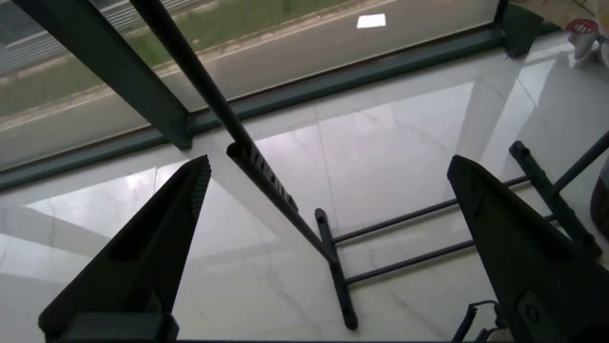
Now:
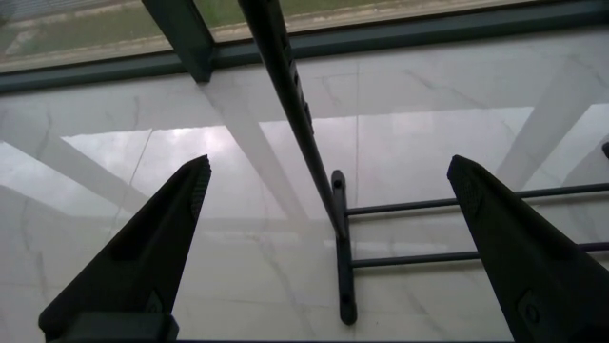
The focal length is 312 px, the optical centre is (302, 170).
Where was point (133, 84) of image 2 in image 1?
[121, 159]
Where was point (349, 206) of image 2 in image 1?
[334, 235]
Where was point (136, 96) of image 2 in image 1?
[128, 170]
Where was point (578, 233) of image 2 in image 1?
hidden
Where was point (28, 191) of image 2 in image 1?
[56, 279]
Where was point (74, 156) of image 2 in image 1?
[88, 238]
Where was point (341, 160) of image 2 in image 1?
[319, 199]
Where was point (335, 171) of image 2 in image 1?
[316, 210]
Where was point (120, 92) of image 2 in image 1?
[111, 169]
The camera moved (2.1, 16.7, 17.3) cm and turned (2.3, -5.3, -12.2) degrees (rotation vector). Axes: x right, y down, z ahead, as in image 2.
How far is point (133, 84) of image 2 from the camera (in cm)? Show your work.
Match in image 1: (121, 159)
Lens distortion: small
Corrected for the turn = (121, 159) rotated by (-2.3, 5.3, 12.2) degrees = (163, 139)
Shift in y = 139 - 84 = 55 px
Pixels from centre = 139 - 170 = -31 px
Depth = (focal length * move down - pixels from centre * move ahead) / shift = (312 * 16.7 - (-31) * 17.3) / 55 = (5210.4 - (-536.3)) / 55 = 5746.7 / 55 = 104.5 cm
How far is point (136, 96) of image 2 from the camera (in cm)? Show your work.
Match in image 1: (128, 170)
Lens distortion: small
Corrected for the turn = (128, 170) rotated by (-2.3, 5.3, 12.2) degrees = (166, 150)
Shift in y = 150 - 96 = 54 px
Pixels from centre = 150 - 170 = -20 px
Depth = (focal length * move down - pixels from centre * move ahead) / shift = (312 * 16.7 - (-20) * 17.3) / 54 = (5210.4 - (-346)) / 54 = 5556.4 / 54 = 102.9 cm
